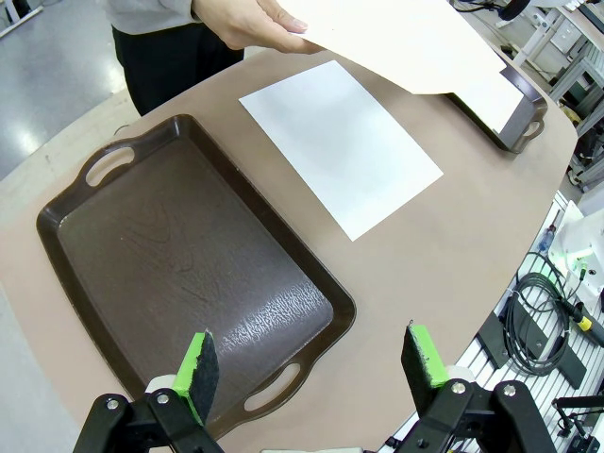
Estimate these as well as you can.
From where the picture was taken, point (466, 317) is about 0.457 m away.
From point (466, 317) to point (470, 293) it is 0.038 m.
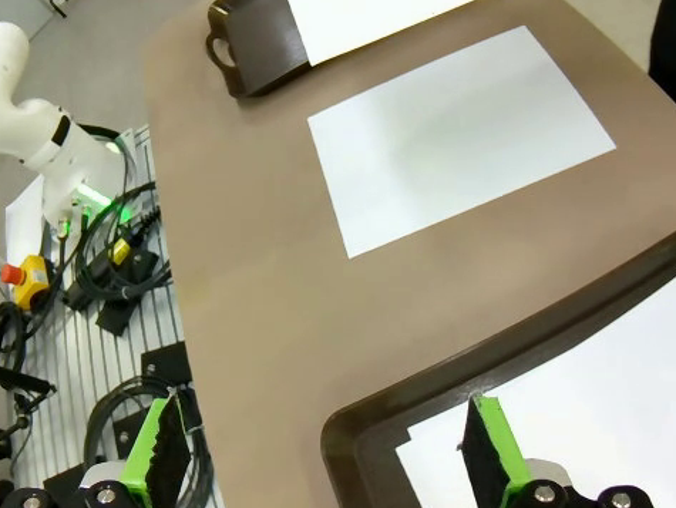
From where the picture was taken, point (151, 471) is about 0.104 m away.
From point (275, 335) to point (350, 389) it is 0.101 m.
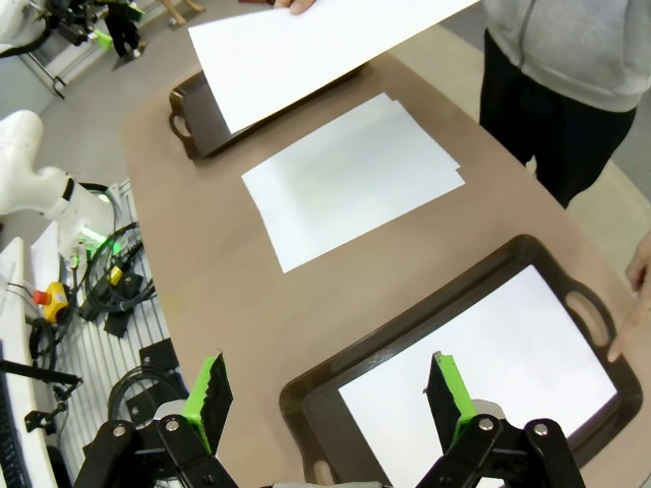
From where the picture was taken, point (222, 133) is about 0.661 m away.
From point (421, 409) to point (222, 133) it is 0.581 m.
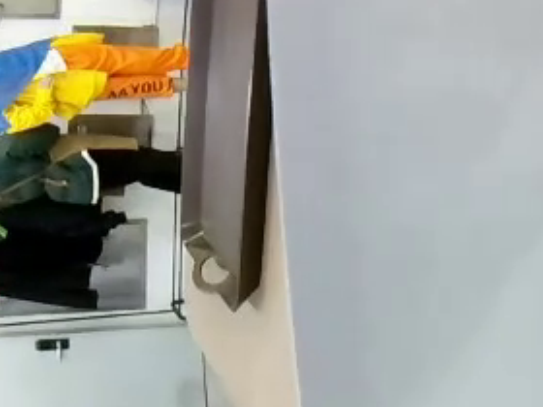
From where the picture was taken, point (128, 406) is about 4.639 m away.
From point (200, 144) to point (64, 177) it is 2.818 m.
